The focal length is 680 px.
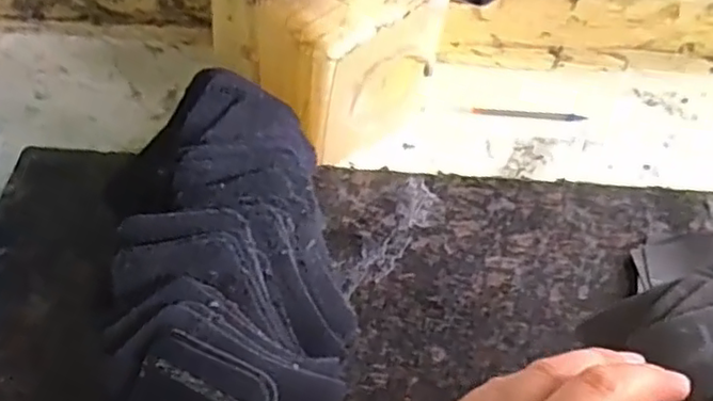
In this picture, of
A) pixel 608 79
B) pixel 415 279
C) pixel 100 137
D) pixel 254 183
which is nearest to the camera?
pixel 254 183

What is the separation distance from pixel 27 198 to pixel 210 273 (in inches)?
7.81

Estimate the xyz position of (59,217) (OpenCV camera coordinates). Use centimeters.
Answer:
(-18.3, 1.0, 40.9)

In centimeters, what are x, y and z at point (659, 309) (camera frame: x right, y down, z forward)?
(13.1, 4.8, 30.4)

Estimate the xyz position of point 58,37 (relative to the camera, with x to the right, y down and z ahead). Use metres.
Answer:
(-0.245, -0.133, 0.553)

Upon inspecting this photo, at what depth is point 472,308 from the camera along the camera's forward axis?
393 millimetres

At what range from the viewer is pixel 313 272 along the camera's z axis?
34.3 cm

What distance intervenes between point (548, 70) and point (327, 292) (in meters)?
0.297

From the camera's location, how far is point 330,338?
0.349 m

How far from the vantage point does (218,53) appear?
19.11 inches

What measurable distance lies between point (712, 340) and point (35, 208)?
1.237 feet

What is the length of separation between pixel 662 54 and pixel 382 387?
0.368 meters

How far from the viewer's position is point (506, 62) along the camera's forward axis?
0.553m

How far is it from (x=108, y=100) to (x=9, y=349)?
211 mm

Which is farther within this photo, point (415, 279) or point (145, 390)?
point (415, 279)

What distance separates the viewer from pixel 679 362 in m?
0.288

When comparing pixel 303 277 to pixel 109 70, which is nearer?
pixel 303 277

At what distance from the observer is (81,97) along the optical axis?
0.510m

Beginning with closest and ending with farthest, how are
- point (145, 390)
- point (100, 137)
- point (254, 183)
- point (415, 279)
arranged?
point (145, 390) → point (254, 183) → point (415, 279) → point (100, 137)

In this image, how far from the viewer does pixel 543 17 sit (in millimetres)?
546

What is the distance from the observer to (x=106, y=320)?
30.0cm

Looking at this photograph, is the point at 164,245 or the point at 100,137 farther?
the point at 100,137

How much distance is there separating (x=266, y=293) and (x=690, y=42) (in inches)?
16.61
